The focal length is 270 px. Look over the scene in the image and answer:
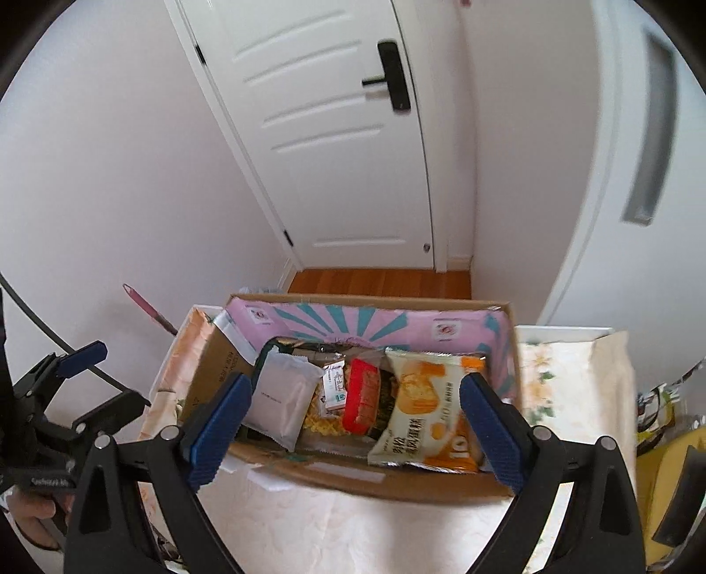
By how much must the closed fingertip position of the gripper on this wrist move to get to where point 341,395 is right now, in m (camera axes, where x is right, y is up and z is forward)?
(-0.014, -0.062, 0.142)

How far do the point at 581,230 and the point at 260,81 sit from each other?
3.608 ft

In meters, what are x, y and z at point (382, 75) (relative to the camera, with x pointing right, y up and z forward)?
(0.096, 0.748, 0.660)

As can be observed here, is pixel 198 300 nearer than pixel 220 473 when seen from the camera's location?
No

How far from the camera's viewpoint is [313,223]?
4.261ft

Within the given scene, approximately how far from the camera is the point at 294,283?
1.562 m

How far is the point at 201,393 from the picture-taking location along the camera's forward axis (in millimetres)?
256

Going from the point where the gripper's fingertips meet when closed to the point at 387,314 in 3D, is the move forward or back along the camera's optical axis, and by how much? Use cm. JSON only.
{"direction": "forward", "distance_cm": 12.8}

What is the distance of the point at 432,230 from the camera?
1.170 meters

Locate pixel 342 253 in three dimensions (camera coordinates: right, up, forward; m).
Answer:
(-0.061, 0.261, 1.436)

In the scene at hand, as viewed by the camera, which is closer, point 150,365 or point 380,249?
point 150,365

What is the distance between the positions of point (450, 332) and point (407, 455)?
0.415 ft

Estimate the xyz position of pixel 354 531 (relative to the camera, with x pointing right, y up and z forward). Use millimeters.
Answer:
(1, -239, 206)

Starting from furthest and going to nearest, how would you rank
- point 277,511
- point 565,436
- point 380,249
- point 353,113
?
point 380,249
point 353,113
point 277,511
point 565,436

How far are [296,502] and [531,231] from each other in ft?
1.537

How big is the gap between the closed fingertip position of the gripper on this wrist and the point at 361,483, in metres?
0.104

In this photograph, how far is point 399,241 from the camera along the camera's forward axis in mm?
1276

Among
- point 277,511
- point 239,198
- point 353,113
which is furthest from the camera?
point 239,198

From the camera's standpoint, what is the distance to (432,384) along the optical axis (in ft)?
0.774

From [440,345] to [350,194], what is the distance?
98.4 cm

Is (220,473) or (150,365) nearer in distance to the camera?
(220,473)

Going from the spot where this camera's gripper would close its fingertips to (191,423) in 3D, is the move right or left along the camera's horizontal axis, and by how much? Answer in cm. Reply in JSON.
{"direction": "left", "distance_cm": 5.5}

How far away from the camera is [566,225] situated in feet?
0.656

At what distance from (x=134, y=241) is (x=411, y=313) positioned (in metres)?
0.880

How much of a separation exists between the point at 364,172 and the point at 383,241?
386 mm

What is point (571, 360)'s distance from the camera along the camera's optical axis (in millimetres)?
248

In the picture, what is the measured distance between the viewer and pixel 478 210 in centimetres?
93.6
